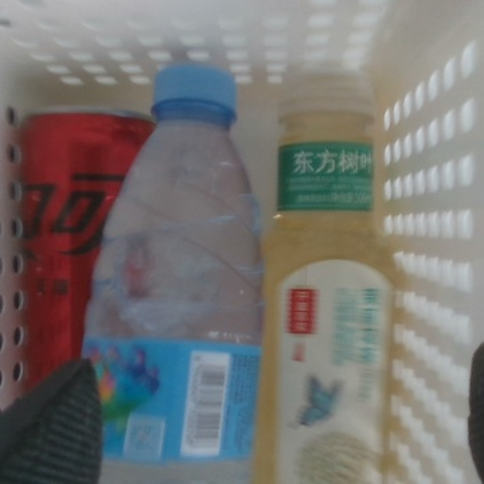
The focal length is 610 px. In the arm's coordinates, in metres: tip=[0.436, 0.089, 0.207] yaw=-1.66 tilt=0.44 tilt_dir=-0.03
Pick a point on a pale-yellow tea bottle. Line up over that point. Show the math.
Pale-yellow tea bottle: pixel (331, 296)
Where the gripper would land: (296, 338)
Gap right in the picture: about 0.015 m
Gap up in the picture: about 0.015 m
Picture right, in the arm's axes = (cos(yaw), sin(yaw)) = (cos(-1.66), sin(-1.66)) = (-0.089, -0.996)
Picture up, in the arm's axes = (-sin(yaw), cos(yaw)) = (0.996, -0.089)
Move = gap right * picture right + gap up * picture up = 0.015 * (-0.089, -0.996) + 0.015 * (0.996, -0.089) = (0.014, -0.016) m
New position = tip + move = (0.436, 0.089) + (0.014, -0.016) = (0.450, 0.073) m
Distance to move = sqrt(0.014^2 + (-0.016)^2) = 0.021 m
Lined up already (within 0.02 m)? 0.021 >= 0.02, so no
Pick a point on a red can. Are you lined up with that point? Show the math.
Red can: pixel (62, 242)
Where the gripper would land: (296, 338)
Gap right in the picture: about -0.090 m
Gap up in the picture: about 0.040 m
Picture right, in the arm's axes = (cos(yaw), sin(yaw)) = (cos(-1.66), sin(-1.66)) = (-0.089, -0.996)
Picture up, in the arm's axes = (-sin(yaw), cos(yaw)) = (0.996, -0.089)
Move = gap right * picture right + gap up * picture up = -0.090 * (-0.089, -0.996) + 0.040 * (0.996, -0.089) = (0.048, 0.086) m
New position = tip + move = (0.436, 0.089) + (0.048, 0.086) = (0.484, 0.175) m
Distance to move = sqrt(0.048^2 + 0.086^2) = 0.098 m
Lined up (within 0.02 m)? 0.098 >= 0.02, so no
